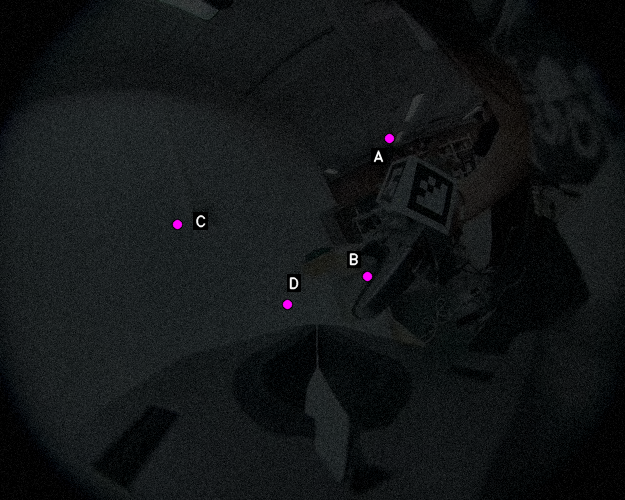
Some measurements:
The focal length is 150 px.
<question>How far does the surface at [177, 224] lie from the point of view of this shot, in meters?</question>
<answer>That's 0.448 m.</answer>
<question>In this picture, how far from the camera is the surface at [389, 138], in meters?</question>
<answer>Depth: 3.845 m.</answer>
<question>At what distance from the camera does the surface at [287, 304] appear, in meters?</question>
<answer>I'd say 0.643 m.</answer>
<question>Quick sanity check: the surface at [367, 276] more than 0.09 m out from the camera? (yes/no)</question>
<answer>yes</answer>
